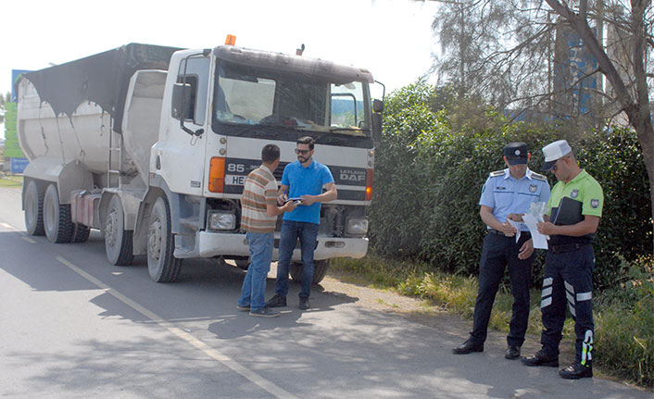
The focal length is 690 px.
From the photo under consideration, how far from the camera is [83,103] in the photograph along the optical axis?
11.5 m

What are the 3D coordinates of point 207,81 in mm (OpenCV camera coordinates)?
(-1387, -1361, 8008)

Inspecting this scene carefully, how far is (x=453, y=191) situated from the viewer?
30.4ft

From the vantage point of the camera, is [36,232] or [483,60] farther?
[36,232]

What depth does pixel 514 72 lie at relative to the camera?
7.48 meters

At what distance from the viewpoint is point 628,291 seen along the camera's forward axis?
712 cm

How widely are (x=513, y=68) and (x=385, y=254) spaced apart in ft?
15.0

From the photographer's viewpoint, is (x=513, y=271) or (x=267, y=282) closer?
(x=513, y=271)

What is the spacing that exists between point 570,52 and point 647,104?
96 centimetres

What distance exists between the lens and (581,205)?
547 cm

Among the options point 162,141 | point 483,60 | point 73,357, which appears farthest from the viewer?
point 162,141

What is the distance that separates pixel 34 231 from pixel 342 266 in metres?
6.51

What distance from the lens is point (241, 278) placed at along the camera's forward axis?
986 cm

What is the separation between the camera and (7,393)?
15.1 ft

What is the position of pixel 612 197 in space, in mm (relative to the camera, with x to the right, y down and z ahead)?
(3228, -21, 7820)

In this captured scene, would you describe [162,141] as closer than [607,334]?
No

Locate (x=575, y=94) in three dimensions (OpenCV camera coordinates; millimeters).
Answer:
(2632, -1108, 7328)

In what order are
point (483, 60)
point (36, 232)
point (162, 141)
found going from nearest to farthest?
point (483, 60) < point (162, 141) < point (36, 232)

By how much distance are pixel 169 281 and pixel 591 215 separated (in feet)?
18.1

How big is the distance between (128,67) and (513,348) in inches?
267

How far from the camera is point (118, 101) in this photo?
998cm

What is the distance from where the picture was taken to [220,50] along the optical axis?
7.91 m

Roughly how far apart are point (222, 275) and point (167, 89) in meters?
2.77
